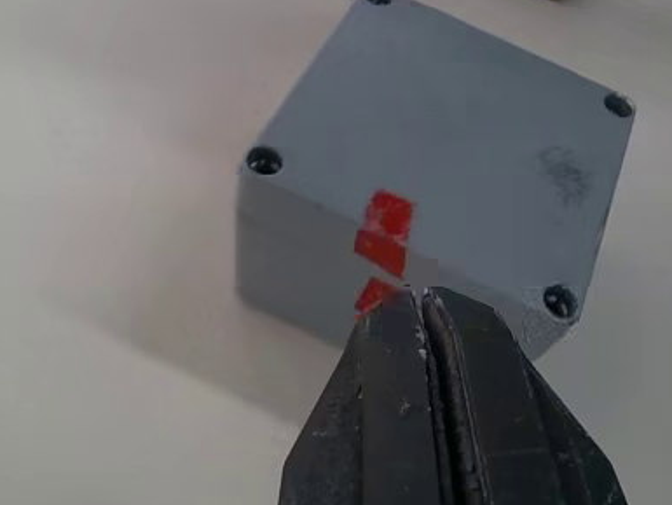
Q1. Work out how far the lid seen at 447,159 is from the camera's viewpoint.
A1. 15.2 cm.

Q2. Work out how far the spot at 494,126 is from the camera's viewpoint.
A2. 15.9 cm.

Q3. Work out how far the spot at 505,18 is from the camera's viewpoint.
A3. 26.8 cm.

